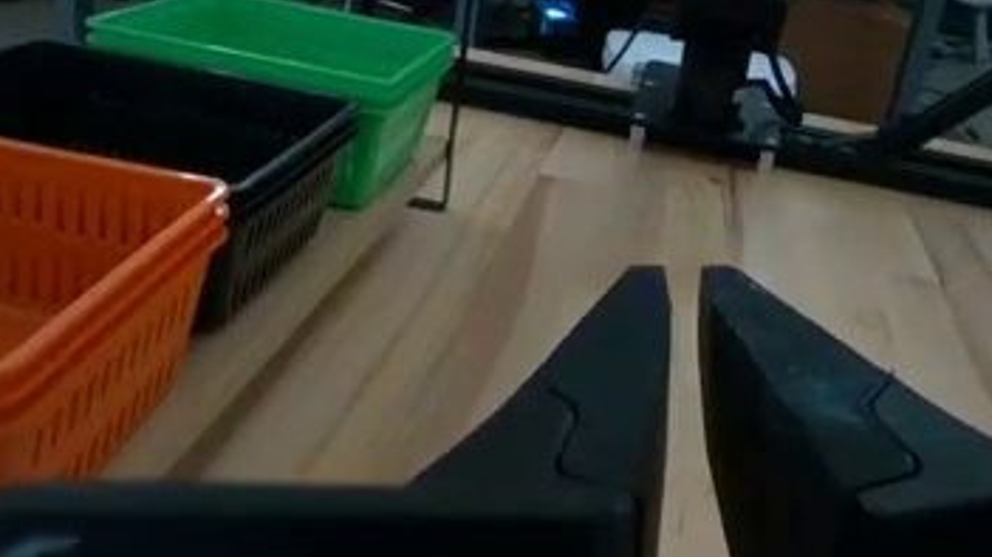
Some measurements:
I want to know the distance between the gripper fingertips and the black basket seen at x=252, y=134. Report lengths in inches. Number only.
13.9

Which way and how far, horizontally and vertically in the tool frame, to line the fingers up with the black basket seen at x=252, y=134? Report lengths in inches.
left: 6.9, then down: 3.0

